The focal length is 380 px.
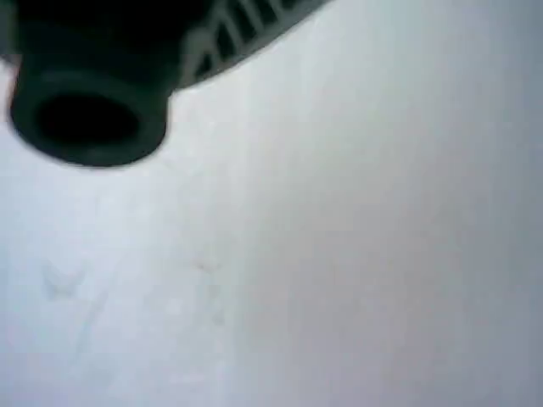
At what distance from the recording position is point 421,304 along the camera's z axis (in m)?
0.246

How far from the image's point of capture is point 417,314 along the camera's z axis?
9.63 inches

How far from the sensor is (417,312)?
24.5cm

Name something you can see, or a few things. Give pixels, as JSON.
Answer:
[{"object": "black sleeve", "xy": [86, 153]}]

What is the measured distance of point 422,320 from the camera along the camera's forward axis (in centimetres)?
24.5
